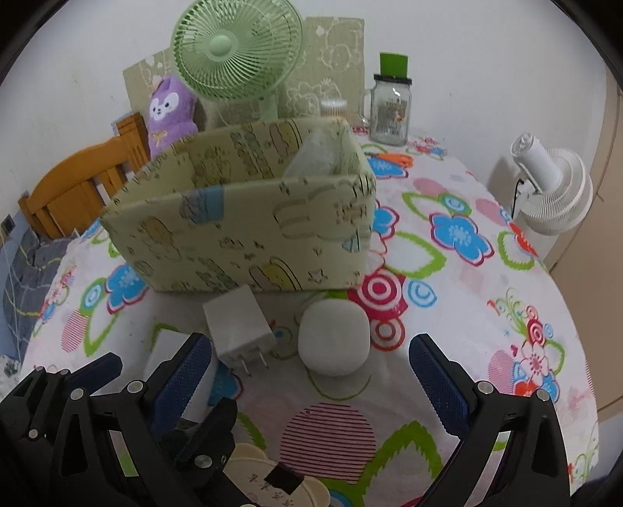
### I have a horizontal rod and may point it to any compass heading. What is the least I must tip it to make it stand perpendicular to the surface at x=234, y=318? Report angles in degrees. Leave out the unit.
89

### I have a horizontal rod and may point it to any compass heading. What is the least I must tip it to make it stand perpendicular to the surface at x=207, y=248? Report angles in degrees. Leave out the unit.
1

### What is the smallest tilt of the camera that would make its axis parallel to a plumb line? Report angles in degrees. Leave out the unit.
44

